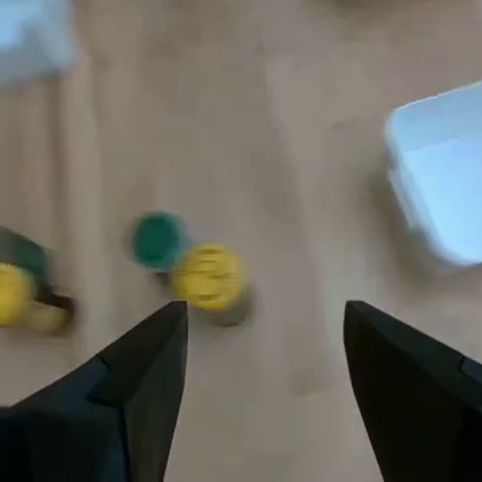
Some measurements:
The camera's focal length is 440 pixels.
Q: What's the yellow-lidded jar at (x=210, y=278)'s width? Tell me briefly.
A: Just about 52 millimeters.
